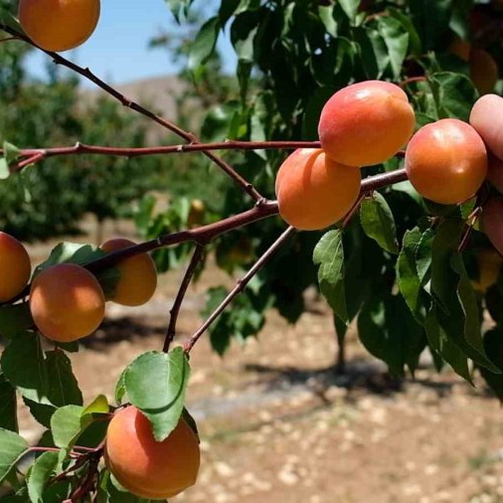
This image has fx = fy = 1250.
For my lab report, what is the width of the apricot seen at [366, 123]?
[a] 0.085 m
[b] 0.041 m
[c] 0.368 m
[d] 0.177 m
b

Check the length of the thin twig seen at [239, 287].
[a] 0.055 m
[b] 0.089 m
b

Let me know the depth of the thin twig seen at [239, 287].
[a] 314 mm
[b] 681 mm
b

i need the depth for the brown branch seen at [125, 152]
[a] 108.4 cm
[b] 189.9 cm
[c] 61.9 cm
c

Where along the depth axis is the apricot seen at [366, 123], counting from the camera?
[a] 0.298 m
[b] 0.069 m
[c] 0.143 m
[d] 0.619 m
d

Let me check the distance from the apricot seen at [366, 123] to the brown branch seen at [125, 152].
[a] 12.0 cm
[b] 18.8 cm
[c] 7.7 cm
a

